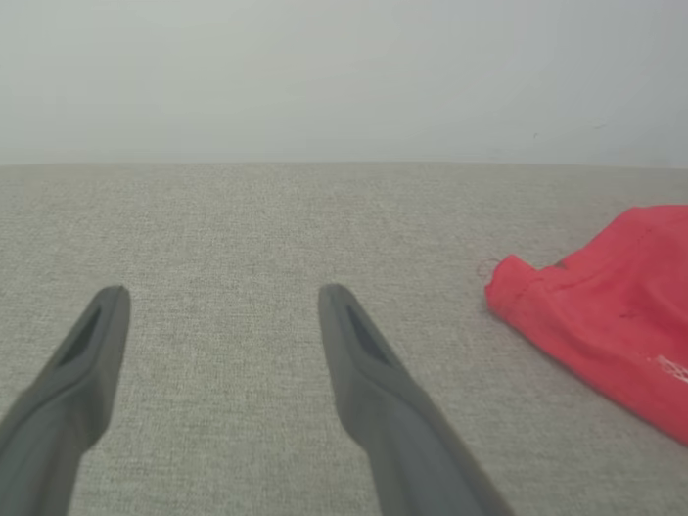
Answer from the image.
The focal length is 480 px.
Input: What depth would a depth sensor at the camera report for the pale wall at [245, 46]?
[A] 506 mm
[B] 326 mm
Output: A
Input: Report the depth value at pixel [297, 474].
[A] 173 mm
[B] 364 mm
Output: A
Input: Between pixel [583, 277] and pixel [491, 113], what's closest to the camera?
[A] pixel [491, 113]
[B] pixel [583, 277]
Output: B
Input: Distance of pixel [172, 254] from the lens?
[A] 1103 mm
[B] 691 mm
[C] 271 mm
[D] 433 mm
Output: C
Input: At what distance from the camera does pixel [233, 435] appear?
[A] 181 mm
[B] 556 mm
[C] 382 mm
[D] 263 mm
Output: A
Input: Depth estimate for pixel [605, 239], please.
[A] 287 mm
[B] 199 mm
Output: A
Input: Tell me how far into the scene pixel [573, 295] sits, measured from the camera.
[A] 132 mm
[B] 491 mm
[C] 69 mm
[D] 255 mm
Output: D
